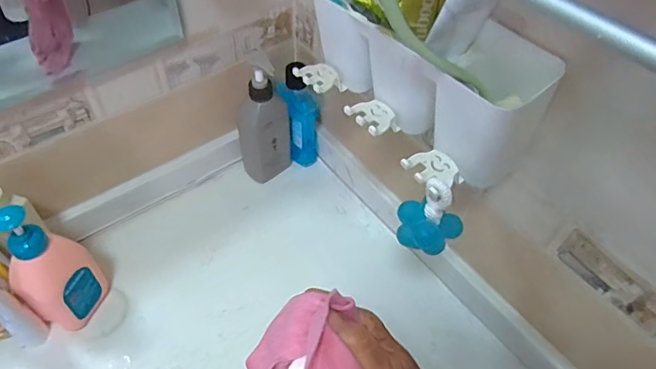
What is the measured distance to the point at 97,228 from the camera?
65.5 cm

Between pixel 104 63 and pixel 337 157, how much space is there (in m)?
0.607

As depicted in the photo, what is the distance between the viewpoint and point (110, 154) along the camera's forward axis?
61.5cm

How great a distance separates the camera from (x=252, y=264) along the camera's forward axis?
0.666m

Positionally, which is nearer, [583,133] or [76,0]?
[583,133]

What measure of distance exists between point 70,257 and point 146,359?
6.14 inches

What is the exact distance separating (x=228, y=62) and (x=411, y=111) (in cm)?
30.0

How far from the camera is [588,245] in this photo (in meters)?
0.453

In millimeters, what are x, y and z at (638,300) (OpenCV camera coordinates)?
(268, 101, 438)

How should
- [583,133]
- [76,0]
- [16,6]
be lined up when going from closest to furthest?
1. [583,133]
2. [16,6]
3. [76,0]

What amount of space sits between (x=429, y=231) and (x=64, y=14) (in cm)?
82.7

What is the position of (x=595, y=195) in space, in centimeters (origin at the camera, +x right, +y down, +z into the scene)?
(22.5, 0.9, 42.2)

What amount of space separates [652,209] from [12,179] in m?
0.650

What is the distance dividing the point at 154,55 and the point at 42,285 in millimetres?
298

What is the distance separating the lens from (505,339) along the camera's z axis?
23.54 inches

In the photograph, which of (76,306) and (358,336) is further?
(76,306)

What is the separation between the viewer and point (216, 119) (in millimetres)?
702

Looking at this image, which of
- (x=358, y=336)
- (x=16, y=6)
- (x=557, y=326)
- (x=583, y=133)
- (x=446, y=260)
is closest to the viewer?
(x=358, y=336)

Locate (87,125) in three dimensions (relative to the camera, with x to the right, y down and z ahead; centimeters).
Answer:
(-29.9, -7.3, 57.2)

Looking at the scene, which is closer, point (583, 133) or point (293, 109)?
point (583, 133)

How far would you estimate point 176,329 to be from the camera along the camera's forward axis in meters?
0.595

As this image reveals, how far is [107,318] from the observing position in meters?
0.598

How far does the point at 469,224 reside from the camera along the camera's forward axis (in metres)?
0.564
